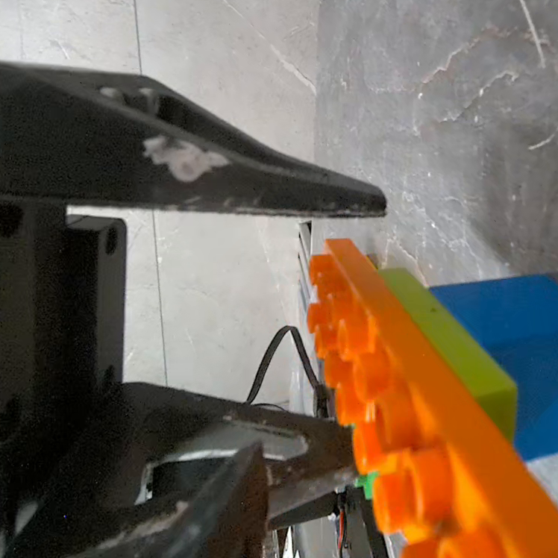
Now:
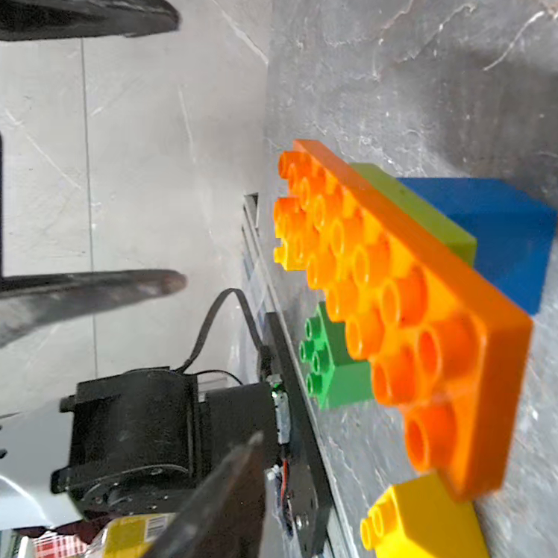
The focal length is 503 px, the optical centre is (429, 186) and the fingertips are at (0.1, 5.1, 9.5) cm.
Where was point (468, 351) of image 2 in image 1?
out of view
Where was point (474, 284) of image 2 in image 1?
[508, 476]
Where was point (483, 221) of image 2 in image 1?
[526, 348]
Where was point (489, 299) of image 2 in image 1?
[527, 507]
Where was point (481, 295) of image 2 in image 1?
[517, 500]
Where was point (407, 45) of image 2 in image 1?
[447, 105]
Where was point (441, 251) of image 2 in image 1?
[472, 412]
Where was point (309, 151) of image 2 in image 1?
[336, 255]
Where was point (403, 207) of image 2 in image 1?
[432, 337]
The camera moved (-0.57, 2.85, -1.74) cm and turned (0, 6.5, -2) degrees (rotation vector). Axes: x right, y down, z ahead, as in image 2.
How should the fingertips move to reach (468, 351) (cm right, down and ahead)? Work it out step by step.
Match in image 1: out of view, so can't triangulate
Depth: about 8.3 cm
Right of the camera = (x - centre x) * depth / focal length = (468 - 429) * 8.3 / 503 = 0.6 cm
Down from the camera = (y - centre y) * depth / focal length = (351 - 186) * 8.3 / 503 = 2.7 cm
From the fingertips = (right, down, depth) - fingertips = (0.6, 2.7, 8.3) - (0.1, 5.1, 9.5) = (0.5, -2.4, -1.2) cm
Would closing now pinch that exact spot? no
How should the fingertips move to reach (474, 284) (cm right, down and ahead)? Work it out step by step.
Match in image 1: (508, 476)
Lens distortion: small
Without the rotation = (508, 476) rotated by (0, -6.5, 2) degrees = (440, 475)
Parallax in y = 475 - 284 = 191 px
Pixels from centre = 475 - 186 = 289 px
Depth = (focal length * move down - pixels from centre * move ahead) / parallax = (503 * 2.85 - 289 * (-1.74)) / 191 = (1433.55 - (-502.86)) / 191 = 1936.41 / 191 = 10.1 cm
Right of the camera: about 0.9 cm
Down from the camera: about 1.8 cm
From the fingertips = (right, down, depth) - fingertips = (0.9, 1.8, 10.1) - (0.1, 5.1, 9.5) = (0.8, -3.3, 0.6) cm
Would closing now pinch that exact spot? no
